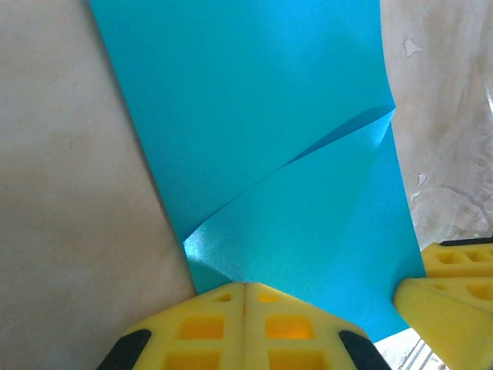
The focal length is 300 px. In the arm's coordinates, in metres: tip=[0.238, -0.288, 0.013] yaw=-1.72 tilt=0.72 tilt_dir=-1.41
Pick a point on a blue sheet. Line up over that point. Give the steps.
Blue sheet: pixel (259, 99)
Where the gripper would land: (240, 295)
Gap right in the image ~ 0.004 m
Gap up in the image ~ 0.059 m
Image right, in the arm's axes = (cos(yaw), sin(yaw)) = (cos(-1.72), sin(-1.72)) = (-0.149, -0.989)
Image up, in the arm's axes = (-sin(yaw), cos(yaw)) = (0.989, -0.149)
Move = gap right * image right + gap up * image up = 0.004 * (-0.149, -0.989) + 0.059 * (0.989, -0.149) = (0.058, -0.013) m
New position = tip + move = (0.238, -0.288) + (0.058, -0.013) = (0.296, -0.301) m
Length of the move = sqrt(0.058**2 + (-0.013)**2) = 0.059 m
Already lined up (within 0.02 m)? 0.059 >= 0.02, so no
